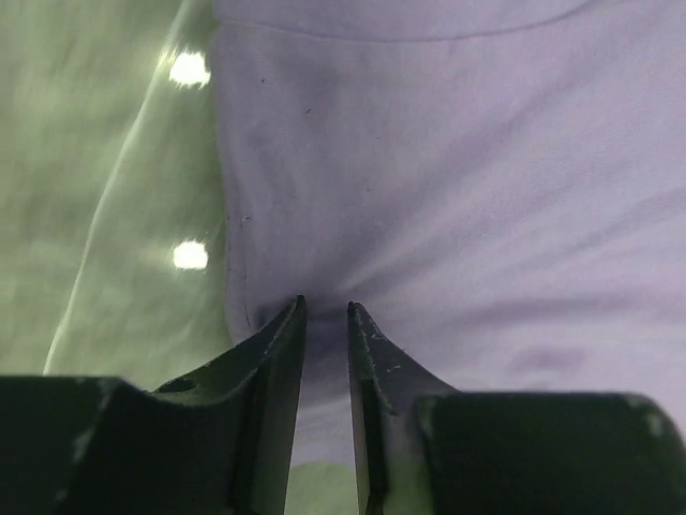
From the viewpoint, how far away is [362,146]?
0.443ft

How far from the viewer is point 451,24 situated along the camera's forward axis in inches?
4.94

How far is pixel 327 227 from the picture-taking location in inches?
5.59

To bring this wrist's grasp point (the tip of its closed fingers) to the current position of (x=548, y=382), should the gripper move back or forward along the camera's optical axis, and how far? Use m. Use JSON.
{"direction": "forward", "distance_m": 0.037}

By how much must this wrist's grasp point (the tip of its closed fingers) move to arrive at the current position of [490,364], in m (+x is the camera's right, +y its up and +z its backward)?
(0.069, -0.027, -0.029)

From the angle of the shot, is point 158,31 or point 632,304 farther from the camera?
point 632,304

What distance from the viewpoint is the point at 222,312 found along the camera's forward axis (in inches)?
5.83

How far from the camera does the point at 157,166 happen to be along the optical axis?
0.125m

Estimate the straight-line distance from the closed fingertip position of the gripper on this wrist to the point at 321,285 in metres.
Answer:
0.009

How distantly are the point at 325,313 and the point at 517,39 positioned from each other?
11.1cm

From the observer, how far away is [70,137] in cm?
11.8

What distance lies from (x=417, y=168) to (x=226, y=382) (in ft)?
0.307

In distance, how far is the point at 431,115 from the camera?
134 millimetres

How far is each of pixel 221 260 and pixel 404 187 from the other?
6.6 cm

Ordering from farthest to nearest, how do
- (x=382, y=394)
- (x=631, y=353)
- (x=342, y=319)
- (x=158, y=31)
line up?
(x=631, y=353), (x=342, y=319), (x=158, y=31), (x=382, y=394)

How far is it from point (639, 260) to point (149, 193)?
0.180m

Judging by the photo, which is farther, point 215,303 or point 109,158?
point 215,303

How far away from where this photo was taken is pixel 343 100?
129 mm

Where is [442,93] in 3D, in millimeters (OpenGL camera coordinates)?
(32, 53, -132)

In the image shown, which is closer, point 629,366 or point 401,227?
point 401,227

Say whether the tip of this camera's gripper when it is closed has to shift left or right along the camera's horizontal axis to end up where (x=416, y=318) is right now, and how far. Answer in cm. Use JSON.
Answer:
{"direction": "right", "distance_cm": 3.5}

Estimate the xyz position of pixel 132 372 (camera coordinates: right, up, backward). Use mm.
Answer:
(-76, -41, -151)

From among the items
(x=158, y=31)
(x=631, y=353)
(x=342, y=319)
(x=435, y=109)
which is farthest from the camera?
(x=631, y=353)

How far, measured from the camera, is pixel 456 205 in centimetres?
14.5

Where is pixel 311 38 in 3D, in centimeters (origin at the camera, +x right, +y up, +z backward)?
(-0.9, 6.4, -12.1)

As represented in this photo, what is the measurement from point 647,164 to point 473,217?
6.5 centimetres

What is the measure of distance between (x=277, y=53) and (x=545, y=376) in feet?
0.552
